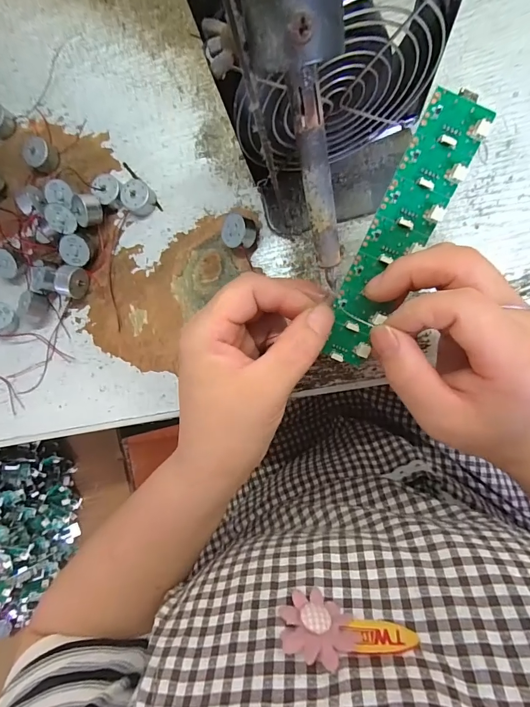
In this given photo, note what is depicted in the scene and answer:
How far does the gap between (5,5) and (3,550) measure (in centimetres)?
54.0

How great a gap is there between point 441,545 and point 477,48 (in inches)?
12.81

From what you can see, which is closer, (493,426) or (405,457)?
(493,426)

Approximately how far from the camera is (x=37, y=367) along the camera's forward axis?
1.000ft

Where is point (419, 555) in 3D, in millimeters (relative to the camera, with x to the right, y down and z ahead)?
(87, 114, 210)

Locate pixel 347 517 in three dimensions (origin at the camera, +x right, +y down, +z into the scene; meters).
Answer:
(0.058, 0.116, 0.263)

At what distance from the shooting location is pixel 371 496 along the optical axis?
0.302 metres

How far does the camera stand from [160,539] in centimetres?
21.6

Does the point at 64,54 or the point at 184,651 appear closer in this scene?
the point at 184,651

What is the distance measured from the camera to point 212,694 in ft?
0.547

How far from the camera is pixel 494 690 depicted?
6.24 inches

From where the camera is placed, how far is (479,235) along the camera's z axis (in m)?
0.252

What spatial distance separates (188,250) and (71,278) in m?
0.091

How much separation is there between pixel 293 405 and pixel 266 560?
0.832ft

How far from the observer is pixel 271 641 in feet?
0.593

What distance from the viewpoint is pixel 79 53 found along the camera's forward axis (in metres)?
0.311

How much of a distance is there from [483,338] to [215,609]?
194mm

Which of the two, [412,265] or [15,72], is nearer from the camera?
[412,265]

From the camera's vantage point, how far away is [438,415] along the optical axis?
7.18 inches

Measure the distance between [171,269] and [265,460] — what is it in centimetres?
26.9

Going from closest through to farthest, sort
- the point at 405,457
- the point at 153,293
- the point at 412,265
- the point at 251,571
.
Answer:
the point at 412,265 → the point at 251,571 → the point at 153,293 → the point at 405,457

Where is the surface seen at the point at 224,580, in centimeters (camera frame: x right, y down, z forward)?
(-2.4, 13.3, 21.8)

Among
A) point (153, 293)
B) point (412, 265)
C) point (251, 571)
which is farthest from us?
point (153, 293)
